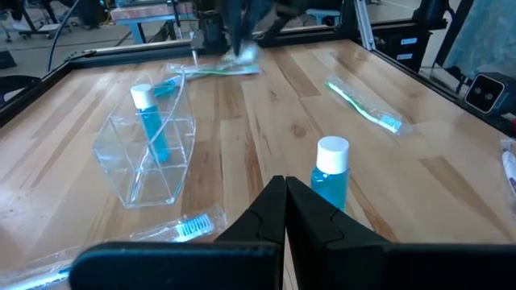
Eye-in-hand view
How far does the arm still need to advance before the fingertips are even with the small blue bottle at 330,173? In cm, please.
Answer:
8.8 cm
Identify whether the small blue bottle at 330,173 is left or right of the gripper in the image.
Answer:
right
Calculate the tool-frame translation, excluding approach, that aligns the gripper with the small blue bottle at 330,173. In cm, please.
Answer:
right by 4.5 cm and down by 3.3 cm
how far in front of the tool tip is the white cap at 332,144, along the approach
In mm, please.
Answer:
94 mm
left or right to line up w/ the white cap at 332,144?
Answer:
right
